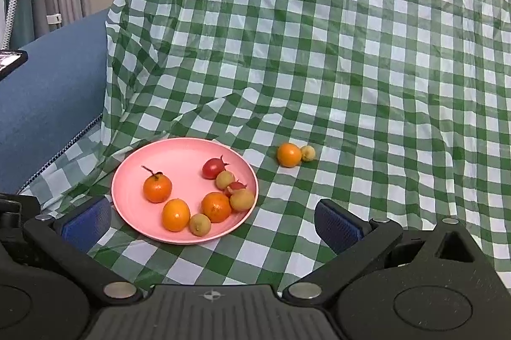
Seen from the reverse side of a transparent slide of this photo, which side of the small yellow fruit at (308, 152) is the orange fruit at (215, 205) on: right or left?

right

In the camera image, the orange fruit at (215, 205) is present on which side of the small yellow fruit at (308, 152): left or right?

left

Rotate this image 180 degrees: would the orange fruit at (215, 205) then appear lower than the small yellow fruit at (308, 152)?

no

